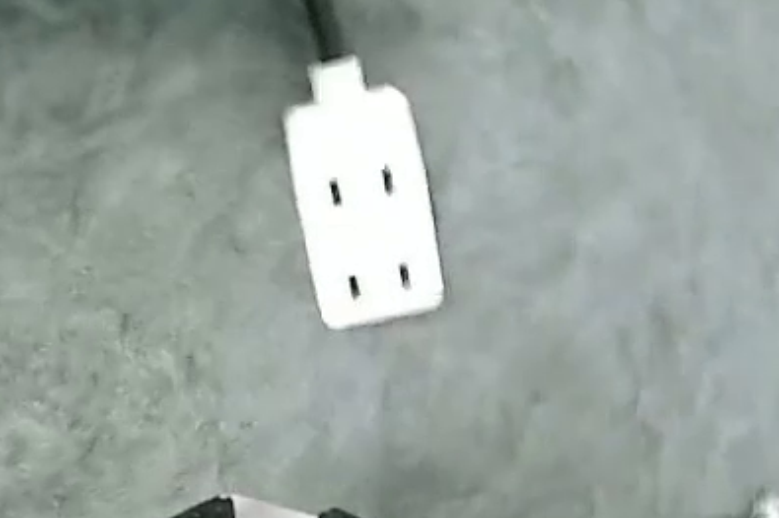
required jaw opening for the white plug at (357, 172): 30 mm
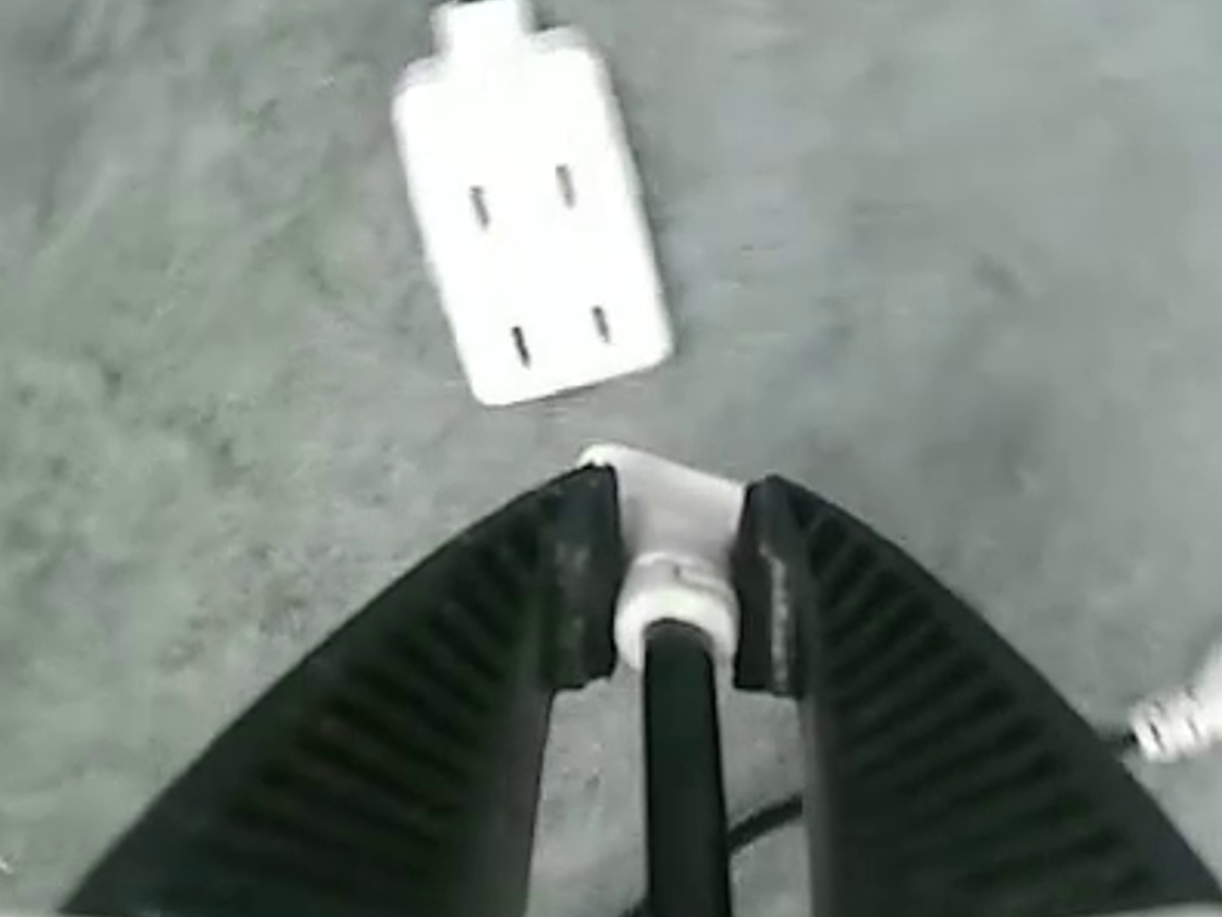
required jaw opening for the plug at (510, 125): 30 mm
